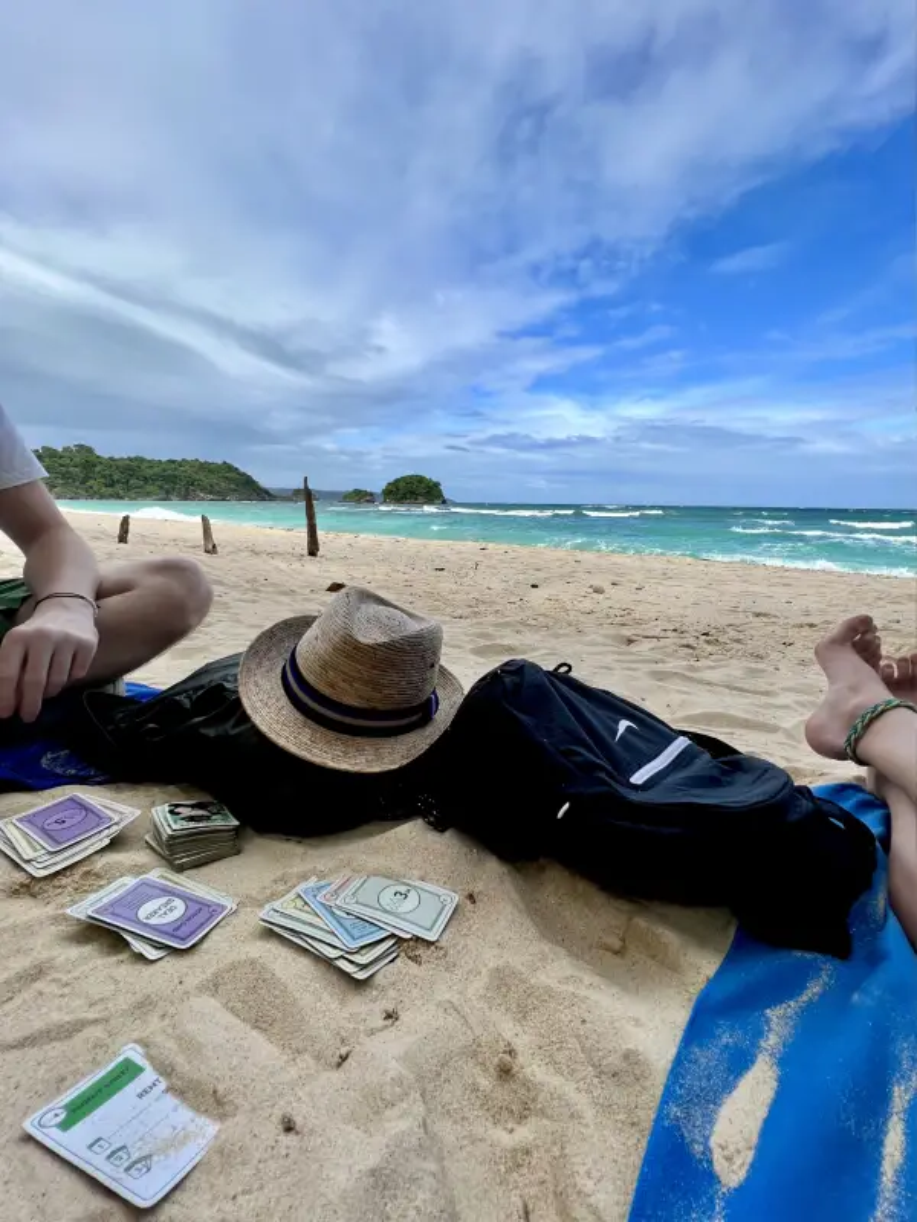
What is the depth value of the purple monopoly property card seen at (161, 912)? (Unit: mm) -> approx. 455 millimetres
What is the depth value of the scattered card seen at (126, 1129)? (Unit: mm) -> approx. 332 millimetres
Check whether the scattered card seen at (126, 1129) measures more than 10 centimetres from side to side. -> no
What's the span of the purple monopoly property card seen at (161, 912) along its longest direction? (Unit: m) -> approx. 0.079 metres
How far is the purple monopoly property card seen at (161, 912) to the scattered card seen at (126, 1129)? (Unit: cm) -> approx. 13.5 centimetres
